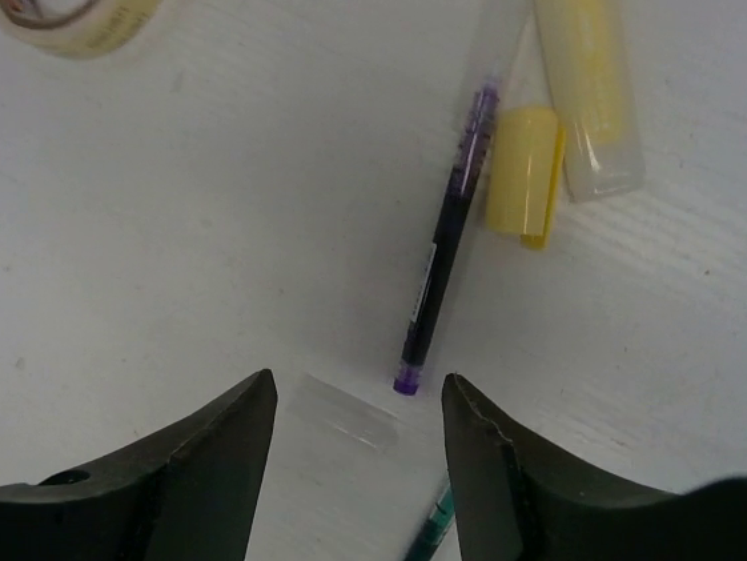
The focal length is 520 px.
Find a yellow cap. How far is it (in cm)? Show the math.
Position in the image: (529, 136)
Edges: (514, 234), (535, 106)
Size in pixels = √((535 - 514)² + (234 - 106)²) = 130 px
Physical size ≈ 3.9 cm
Depth = focal length · physical size / size in pixels = 520 · 3.9 / 130 = 15.6 cm
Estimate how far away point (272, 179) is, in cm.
20.1
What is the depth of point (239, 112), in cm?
19.8
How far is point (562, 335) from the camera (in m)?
0.190
